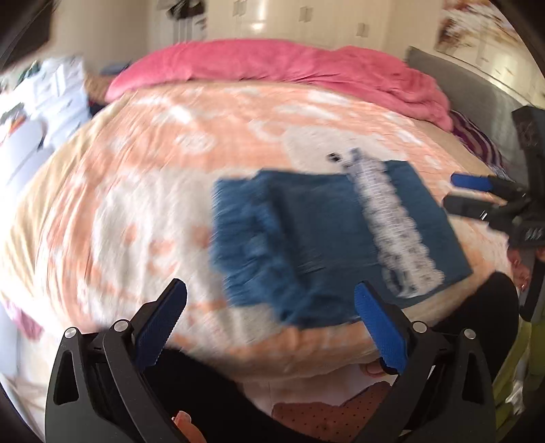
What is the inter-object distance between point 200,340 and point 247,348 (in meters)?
0.042

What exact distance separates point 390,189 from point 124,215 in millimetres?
342

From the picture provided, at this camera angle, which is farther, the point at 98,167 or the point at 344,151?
the point at 344,151

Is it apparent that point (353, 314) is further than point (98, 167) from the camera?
No

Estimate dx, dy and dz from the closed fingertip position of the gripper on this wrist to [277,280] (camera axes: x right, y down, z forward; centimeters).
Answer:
(0.5, 0.5, 1.6)

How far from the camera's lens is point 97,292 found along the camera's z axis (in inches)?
5.81

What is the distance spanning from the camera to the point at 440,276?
17.8 centimetres

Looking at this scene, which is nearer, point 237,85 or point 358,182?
point 358,182

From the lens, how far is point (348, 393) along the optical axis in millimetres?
445

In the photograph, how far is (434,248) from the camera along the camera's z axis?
21.7cm

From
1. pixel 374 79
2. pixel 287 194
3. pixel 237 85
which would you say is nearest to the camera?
pixel 287 194

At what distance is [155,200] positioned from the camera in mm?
220

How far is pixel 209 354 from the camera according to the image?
6.01 inches

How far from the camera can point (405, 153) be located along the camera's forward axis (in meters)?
0.415

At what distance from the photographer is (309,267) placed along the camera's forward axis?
0.503ft

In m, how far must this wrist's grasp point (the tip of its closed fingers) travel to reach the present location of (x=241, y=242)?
0.035

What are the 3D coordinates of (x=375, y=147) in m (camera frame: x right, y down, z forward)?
(0.232, -0.171, 0.400)

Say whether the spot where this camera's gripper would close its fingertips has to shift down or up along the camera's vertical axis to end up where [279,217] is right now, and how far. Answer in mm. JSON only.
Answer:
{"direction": "up", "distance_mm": 41}

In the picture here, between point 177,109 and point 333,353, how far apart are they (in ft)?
1.773

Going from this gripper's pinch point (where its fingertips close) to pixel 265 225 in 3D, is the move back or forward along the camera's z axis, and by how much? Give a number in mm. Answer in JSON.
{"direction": "forward", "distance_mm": 27}

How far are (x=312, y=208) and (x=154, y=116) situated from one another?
43.3 cm

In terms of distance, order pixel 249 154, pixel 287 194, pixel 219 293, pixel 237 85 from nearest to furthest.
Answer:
pixel 219 293
pixel 287 194
pixel 249 154
pixel 237 85

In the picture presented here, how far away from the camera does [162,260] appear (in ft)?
0.596

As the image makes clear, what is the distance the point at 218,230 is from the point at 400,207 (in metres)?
0.230

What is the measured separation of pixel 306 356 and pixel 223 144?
12.64 inches

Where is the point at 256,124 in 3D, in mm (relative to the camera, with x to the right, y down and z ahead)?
(-28, -198, 379)

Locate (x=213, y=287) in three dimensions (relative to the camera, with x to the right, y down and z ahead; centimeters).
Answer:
(-5.1, 5.6, 17.6)
